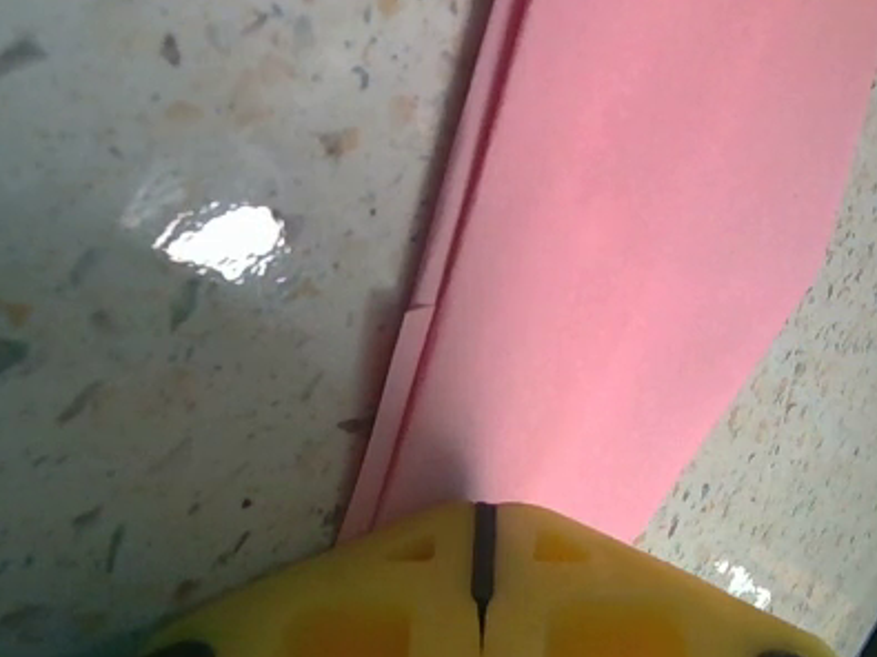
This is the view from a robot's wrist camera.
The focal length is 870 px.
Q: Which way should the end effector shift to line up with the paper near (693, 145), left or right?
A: right
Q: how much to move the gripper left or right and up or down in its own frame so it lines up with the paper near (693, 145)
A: right by 2.5 cm; up by 3.4 cm
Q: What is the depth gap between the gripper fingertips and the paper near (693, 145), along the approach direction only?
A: 3.2 cm
